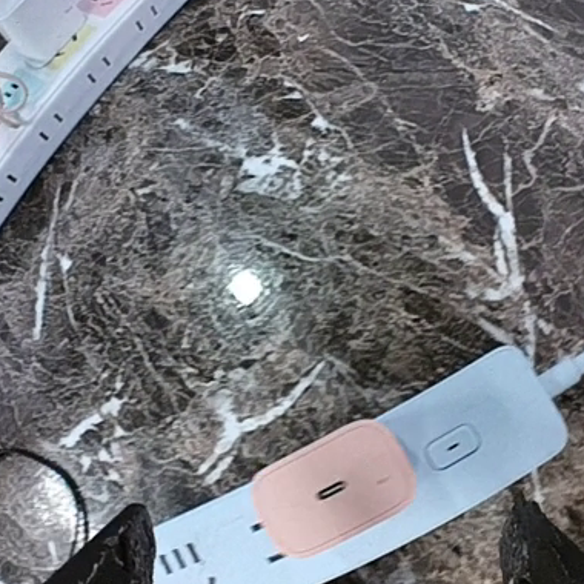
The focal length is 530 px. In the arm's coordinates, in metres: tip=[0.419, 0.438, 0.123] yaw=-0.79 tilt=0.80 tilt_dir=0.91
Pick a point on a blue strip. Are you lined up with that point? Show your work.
Blue strip: pixel (509, 428)
Spot straight below the gripper: (345, 513)
Gap right in the image ≈ 0.053 m
Gap up in the image ≈ 0.022 m
Image right, in the arm's axes = (cos(yaw), sin(yaw)) = (cos(-0.79), sin(-0.79)) = (0.704, -0.710)
Image up, in the arm's axes = (-sin(yaw), cos(yaw)) = (0.710, 0.704)
Move = gap right × image right + gap up × image up = 0.053 × (0.704, -0.710) + 0.022 × (0.710, 0.704) = (0.053, -0.022) m
Target = tip + move = (0.419, 0.438) + (0.053, -0.022) = (0.472, 0.416) m
Distance to move = √(0.053² + (-0.022)²) = 0.057 m
Lined up (within 0.02 m)? 0.057 ≥ 0.02, so no
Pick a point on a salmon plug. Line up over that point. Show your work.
Salmon plug: pixel (335, 487)
Spot straight below the gripper: (345, 513)
Gap right in the image ≈ -0.002 m
Gap up in the image ≈ 0.006 m
Image right, in the arm's axes = (cos(yaw), sin(yaw)) = (cos(-0.79), sin(-0.79)) = (0.704, -0.710)
Image up, in the arm's axes = (-sin(yaw), cos(yaw)) = (0.710, 0.704)
Move = gap right × image right + gap up × image up = -0.002 × (0.704, -0.710) + 0.006 × (0.710, 0.704) = (0.003, 0.006) m
Target = tip + move = (0.419, 0.438) + (0.003, 0.006) = (0.422, 0.444) m
Distance to move = √(0.003² + 0.006²) = 0.007 m
Lined up to begin with (within 0.02 m)? 0.007 < 0.02, so yes
